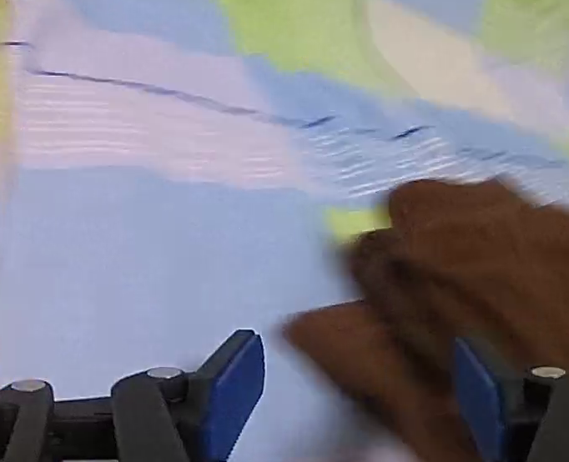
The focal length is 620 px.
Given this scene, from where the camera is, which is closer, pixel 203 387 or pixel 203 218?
pixel 203 387

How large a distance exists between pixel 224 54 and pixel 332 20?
150mm

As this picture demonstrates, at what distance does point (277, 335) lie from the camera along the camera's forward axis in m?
0.23

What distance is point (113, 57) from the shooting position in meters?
0.34

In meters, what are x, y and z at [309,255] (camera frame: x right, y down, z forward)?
(0.011, 0.011, 0.284)

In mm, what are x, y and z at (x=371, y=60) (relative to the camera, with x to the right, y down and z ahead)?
(72, -145, 514)

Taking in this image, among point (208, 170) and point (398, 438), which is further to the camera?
point (208, 170)

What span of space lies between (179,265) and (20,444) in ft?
0.55

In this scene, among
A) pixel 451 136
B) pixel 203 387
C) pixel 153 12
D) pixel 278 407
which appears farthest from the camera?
pixel 451 136

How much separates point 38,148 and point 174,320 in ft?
0.33

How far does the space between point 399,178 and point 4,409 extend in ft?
1.03

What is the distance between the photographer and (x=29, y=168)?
9.62 inches

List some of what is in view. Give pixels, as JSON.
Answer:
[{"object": "brown garment", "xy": [538, 274]}]

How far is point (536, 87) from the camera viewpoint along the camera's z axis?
0.67 meters

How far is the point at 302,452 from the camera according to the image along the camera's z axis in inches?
7.73

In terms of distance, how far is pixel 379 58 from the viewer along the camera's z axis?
523mm

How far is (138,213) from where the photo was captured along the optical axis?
25.7 cm

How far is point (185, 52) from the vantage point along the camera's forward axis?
37.9 cm
